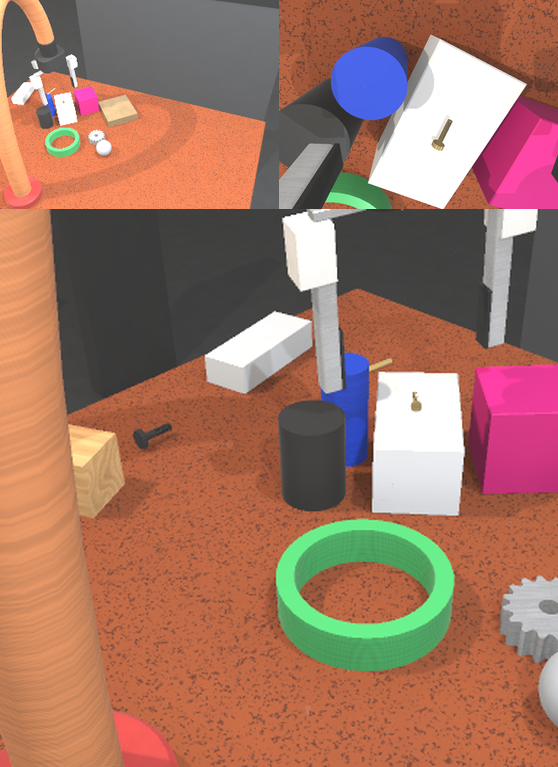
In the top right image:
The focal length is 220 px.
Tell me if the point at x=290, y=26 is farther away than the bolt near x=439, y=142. yes
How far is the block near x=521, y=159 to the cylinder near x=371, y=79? about 9.2 centimeters
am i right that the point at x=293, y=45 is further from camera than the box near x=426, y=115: yes
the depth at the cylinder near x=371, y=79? about 9.1 centimeters
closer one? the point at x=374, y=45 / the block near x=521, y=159 the point at x=374, y=45
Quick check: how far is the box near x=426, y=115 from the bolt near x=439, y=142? about 1.7 centimeters
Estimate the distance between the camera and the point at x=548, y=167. about 12.3 centimeters
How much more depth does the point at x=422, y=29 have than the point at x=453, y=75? about 3.8 centimeters
